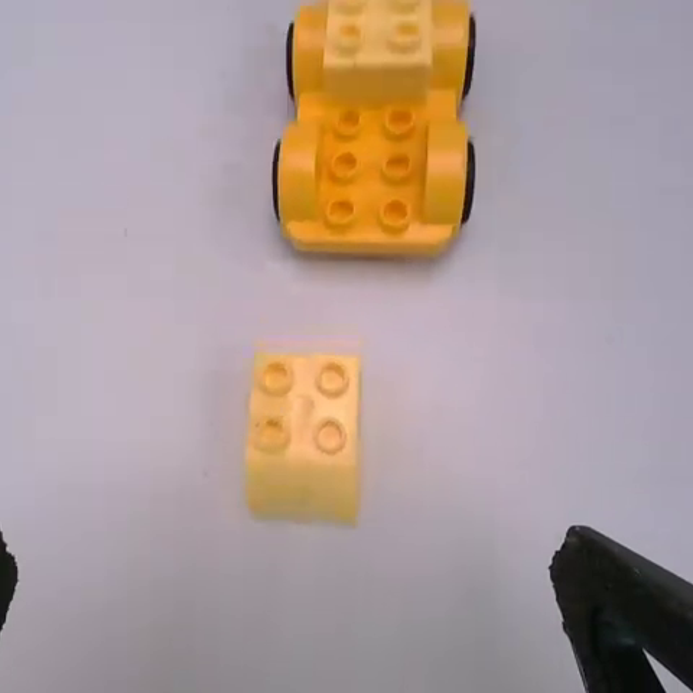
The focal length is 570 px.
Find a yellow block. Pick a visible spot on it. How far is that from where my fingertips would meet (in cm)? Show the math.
Where the fingertips would meet: pixel (280, 556), depth ≈ 9.5 cm
Yellow block: pixel (302, 458), depth ≈ 15.5 cm
Ahead = object depth - fingertip depth = 15.5 - 9.5 = 6.0 cm
Right of the fingertips ≈ 0.6 cm
Down from the fingertips ≈ -0.5 cm
Total distance = √(ahead² + right² + down²) = √(6.0² + 0.6² + (-0.5)²) = 6.1 cm
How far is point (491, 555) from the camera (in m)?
0.162
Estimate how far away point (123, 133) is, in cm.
21.9
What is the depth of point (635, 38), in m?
0.198
